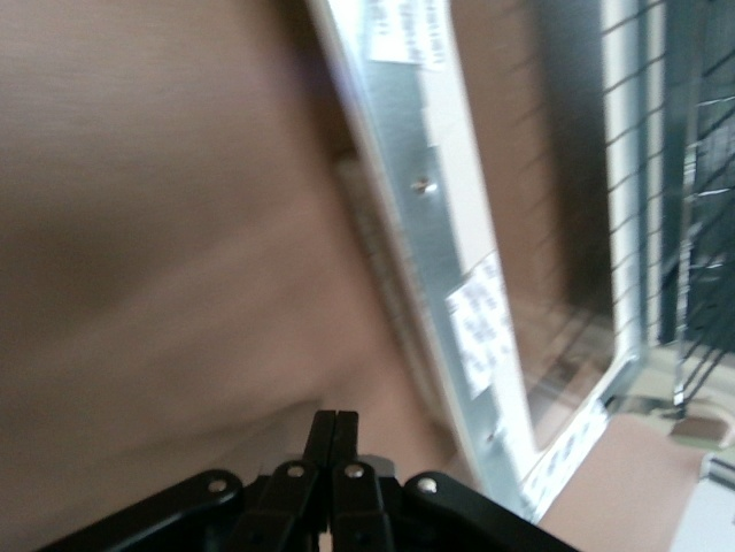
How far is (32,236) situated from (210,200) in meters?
0.044

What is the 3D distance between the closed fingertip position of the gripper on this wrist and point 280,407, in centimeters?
2.6

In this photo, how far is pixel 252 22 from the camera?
128 mm

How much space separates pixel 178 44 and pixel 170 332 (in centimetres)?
8.0

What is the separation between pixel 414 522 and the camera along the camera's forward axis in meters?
0.099

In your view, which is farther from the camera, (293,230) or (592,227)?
(592,227)

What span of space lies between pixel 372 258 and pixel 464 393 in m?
0.063

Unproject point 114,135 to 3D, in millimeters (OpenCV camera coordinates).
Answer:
(-66, -36, 112)

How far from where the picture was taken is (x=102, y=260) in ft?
0.379

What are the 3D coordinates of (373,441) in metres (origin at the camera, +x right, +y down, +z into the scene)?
(0.001, 0.073, 0.197)

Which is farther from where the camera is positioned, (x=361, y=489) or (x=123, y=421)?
(x=123, y=421)

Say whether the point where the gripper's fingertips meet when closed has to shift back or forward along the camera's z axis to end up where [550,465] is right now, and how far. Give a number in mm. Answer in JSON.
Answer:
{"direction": "forward", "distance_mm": 81}

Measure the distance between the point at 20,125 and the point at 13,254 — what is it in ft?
0.098

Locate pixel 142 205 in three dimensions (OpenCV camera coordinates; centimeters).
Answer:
(-6.2, -1.9, 11.9)

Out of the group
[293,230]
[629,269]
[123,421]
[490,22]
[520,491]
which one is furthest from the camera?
[629,269]

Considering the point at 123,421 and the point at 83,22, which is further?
the point at 123,421

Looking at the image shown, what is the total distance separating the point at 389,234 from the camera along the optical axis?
0.136 metres

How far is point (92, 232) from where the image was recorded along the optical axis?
0.113 meters

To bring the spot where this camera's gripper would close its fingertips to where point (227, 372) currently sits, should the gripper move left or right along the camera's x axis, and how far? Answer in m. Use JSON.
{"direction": "left", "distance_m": 0.038}

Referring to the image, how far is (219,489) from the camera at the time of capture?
101 mm

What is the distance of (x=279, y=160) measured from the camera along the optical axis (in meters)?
0.142

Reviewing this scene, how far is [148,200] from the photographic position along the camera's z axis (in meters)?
0.120

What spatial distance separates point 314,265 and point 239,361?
0.137 feet

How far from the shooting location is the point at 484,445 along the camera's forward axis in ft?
0.619

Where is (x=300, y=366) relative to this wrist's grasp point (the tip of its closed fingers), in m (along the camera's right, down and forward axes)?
(-0.017, -0.020, 0.009)

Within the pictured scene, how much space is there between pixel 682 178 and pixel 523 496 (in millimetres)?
211

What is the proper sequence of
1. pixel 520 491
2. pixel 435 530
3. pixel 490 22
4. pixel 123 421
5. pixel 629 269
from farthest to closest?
pixel 629 269, pixel 520 491, pixel 490 22, pixel 123 421, pixel 435 530
